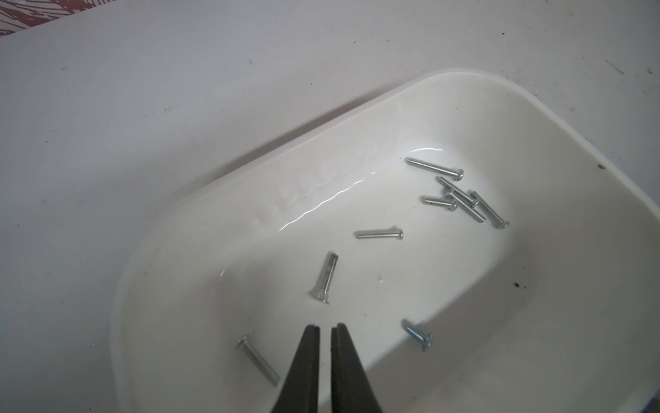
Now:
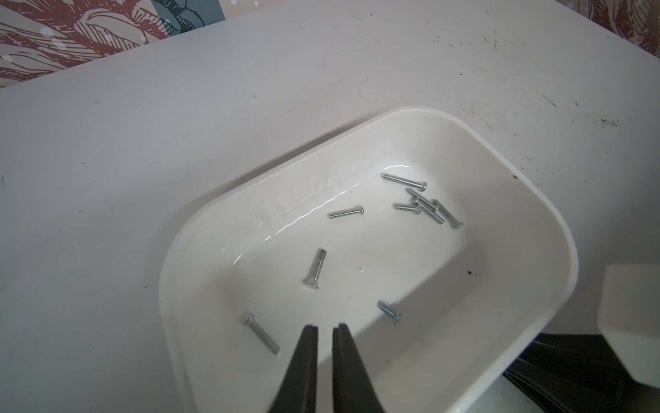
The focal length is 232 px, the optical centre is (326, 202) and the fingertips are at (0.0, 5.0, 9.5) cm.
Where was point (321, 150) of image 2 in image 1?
[334, 128]
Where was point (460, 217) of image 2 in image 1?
[505, 215]
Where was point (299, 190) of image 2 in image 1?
[304, 179]
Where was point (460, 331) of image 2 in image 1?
[505, 359]
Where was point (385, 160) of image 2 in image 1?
[413, 142]
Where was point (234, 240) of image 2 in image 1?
[222, 242]
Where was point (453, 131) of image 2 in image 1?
[509, 103]
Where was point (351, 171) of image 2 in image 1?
[369, 154]
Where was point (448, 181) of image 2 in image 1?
[492, 169]
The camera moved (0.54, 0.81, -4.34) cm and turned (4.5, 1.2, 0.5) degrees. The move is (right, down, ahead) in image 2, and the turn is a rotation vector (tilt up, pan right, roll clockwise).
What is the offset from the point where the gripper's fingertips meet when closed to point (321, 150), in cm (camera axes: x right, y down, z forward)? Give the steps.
Match in image 1: (334, 128)
Lens distortion: small
Without the rotation = (334, 128) rotated by (-4.5, -1.2, -0.5) degrees = (328, 148)
Parallax in x = 328 − 321 = 7 px, too small to triangulate
Depth by eye ≈ 18.3 cm
Right of the camera ≈ -0.4 cm
Down from the camera ≈ -3.8 cm
From the fingertips = (right, down, depth) − fingertips = (-0.4, -3.8, 18.3) − (0.0, 5.0, 9.5) = (-0.4, -8.8, 8.8) cm
Would closing now pinch that exact spot? no
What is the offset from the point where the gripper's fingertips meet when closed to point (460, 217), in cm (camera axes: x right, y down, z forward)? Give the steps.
Match in image 1: (505, 215)
Lens distortion: small
Without the rotation = (505, 215) rotated by (-4.5, -1.2, -0.5) degrees = (499, 232)
Parallax in x = 499 − 460 = 39 px
Pixels from centre = 499 − 326 = 173 px
Depth = (focal length × move right − pixels from centre × move ahead) ÷ parallax = (232 × 0.54 − 173 × (-4.34)) ÷ 39 = (125.28 − (-750.82)) ÷ 39 = 876.1 ÷ 39 = 22.5 cm
Right of the camera = (x − centre x) × depth ÷ focal length = (460 − 326) × 22.5 ÷ 232 = 13.0 cm
Down from the camera = (y − centre y) × depth ÷ focal length = (217 − 202) × 22.5 ÷ 232 = 1.5 cm
From the fingertips = (right, down, depth) − fingertips = (13.0, 1.5, 22.5) − (0.0, 5.0, 9.5) = (13.0, -3.5, 13.0) cm
Would closing now pinch that exact spot? no
